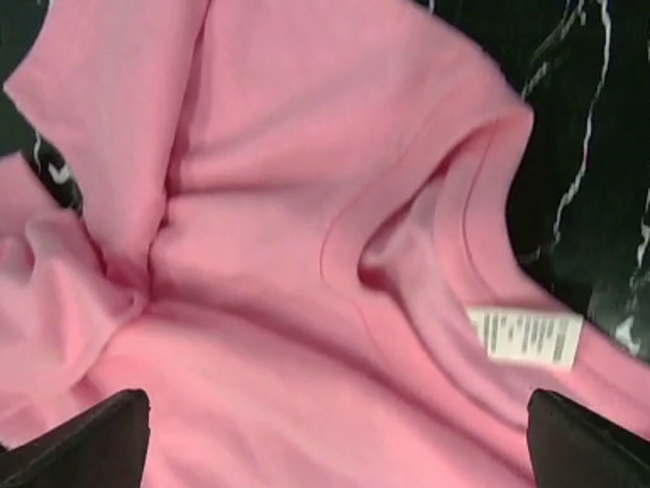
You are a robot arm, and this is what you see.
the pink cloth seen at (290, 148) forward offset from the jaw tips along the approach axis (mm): 148
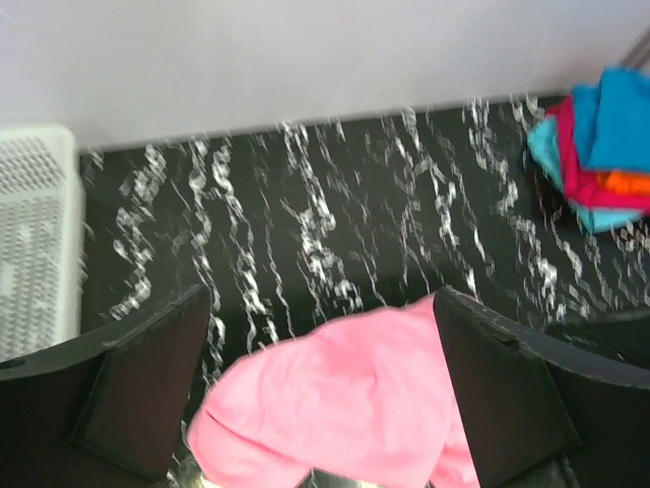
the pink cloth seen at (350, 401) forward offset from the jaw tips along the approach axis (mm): 84
